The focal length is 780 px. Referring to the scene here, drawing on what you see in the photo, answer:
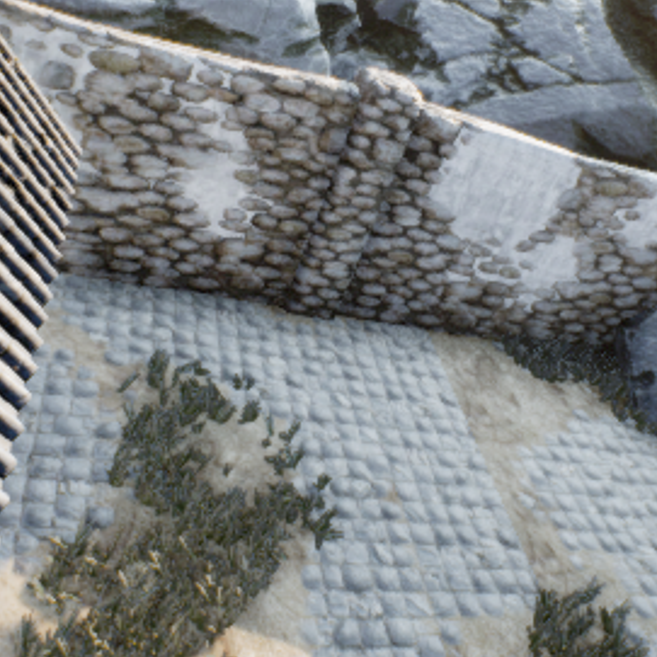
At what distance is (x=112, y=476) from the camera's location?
7132 millimetres

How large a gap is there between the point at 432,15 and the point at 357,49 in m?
1.57

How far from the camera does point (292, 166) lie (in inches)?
351

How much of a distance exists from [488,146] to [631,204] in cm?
243

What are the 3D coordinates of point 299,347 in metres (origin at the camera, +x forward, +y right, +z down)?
(9.65, -0.33, 0.16)

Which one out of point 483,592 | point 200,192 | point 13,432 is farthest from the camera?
point 200,192

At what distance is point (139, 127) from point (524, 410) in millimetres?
5893

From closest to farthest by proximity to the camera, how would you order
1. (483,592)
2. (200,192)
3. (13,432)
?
(13,432) < (483,592) < (200,192)

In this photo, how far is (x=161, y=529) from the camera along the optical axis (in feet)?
22.4

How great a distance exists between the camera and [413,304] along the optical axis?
10.6m

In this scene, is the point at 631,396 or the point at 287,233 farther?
the point at 631,396

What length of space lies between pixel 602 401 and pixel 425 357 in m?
2.65

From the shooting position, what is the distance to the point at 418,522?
8.08 meters

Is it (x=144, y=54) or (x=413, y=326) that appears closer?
(x=144, y=54)

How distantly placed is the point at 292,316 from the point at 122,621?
466 centimetres

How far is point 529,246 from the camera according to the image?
10.3 m

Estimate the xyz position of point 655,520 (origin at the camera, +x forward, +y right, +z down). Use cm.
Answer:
(928, 383, 215)

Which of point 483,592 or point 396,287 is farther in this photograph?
point 396,287

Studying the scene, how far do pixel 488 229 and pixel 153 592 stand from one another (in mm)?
5943

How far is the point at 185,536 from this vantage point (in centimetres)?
691

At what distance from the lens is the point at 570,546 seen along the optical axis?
8.50m

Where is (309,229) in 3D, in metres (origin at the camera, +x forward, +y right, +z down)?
(9.51, -0.22, -1.28)

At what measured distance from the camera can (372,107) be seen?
8.48 meters
